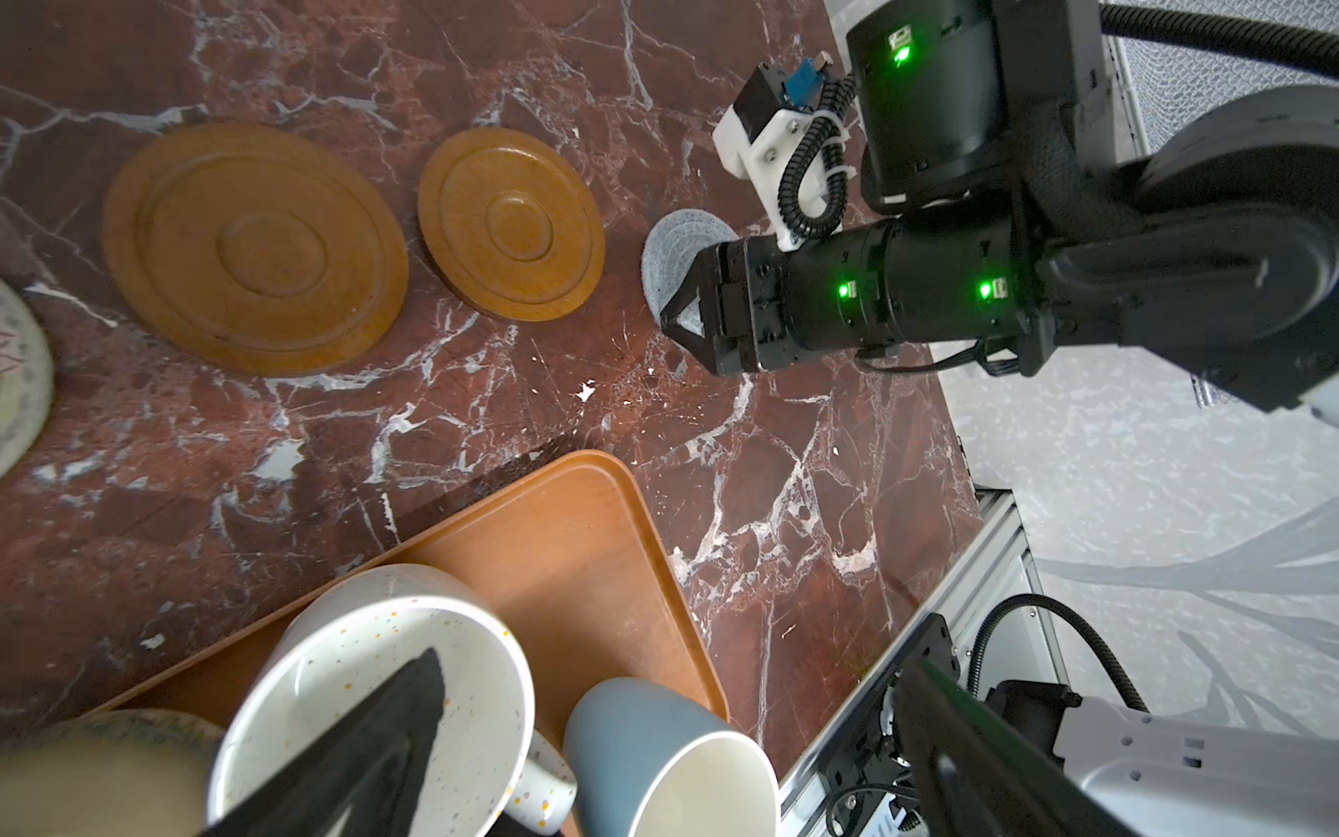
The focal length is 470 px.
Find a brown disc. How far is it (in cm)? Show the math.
Position in the image: (253, 242)
Endpoints: (202, 357), (307, 140)
Span in pixels = √((307 - 202)² + (357 - 140)²) = 241 px
True span ≈ 10.7 cm
Distance from the camera = focal length × true span / span in pixels = 470 × 10.7 / 241 = 20.9 cm
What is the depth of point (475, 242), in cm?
26.8
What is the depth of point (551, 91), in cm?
31.2
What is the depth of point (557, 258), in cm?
29.3
